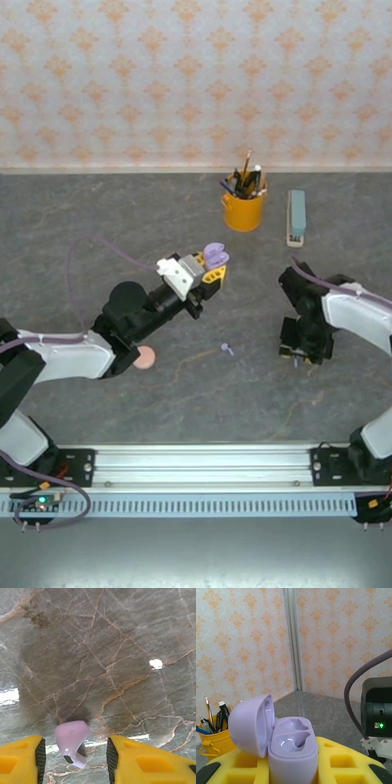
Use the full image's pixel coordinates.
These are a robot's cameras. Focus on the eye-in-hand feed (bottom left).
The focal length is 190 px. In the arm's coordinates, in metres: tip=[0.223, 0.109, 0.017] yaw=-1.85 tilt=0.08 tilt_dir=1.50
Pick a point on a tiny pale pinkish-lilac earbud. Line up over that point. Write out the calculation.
Tiny pale pinkish-lilac earbud: at (71, 738)
Spot straight below the gripper: (76, 743)
Gap right in the picture: about -0.002 m
Gap up in the picture: about 0.007 m
Picture right, in the arm's axes = (cos(yaw), sin(yaw)) = (cos(-1.85), sin(-1.85)) = (-0.276, -0.961)
Picture up, in the arm's axes = (-sin(yaw), cos(yaw)) = (0.961, -0.276)
Move = gap right * picture right + gap up * picture up = -0.002 * (-0.276, -0.961) + 0.007 * (0.961, -0.276) = (0.007, 0.000) m
Goal = tip + move = (0.223, 0.109) + (0.007, 0.000) = (0.230, 0.109) m
Length of the move = sqrt(0.007^2 + 0.000^2) = 0.007 m
Lined up already (within 0.02 m)? 0.007 < 0.02, so yes
